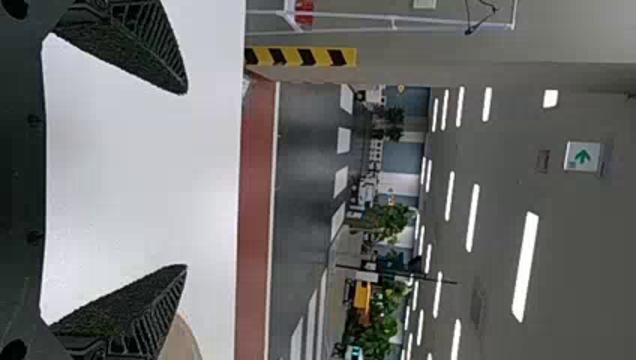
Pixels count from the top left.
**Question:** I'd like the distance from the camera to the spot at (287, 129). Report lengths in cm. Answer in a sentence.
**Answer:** Along the camera's viewing axis, the spot at (287, 129) is 353.8 centimetres out.

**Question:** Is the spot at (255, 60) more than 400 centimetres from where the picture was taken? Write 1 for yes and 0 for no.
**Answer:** 0

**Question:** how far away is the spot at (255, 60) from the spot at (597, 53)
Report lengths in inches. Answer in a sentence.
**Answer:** The distance from the spot at (597, 53) to the spot at (255, 60) is 74.7 inches.

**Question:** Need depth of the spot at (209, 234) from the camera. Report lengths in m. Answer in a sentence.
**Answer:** The spot at (209, 234) sits 0.460 metres from the camera.

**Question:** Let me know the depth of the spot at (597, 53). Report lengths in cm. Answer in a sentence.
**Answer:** The depth of the spot at (597, 53) is 164.4 centimetres.

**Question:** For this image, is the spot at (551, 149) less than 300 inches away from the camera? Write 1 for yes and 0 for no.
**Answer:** 1

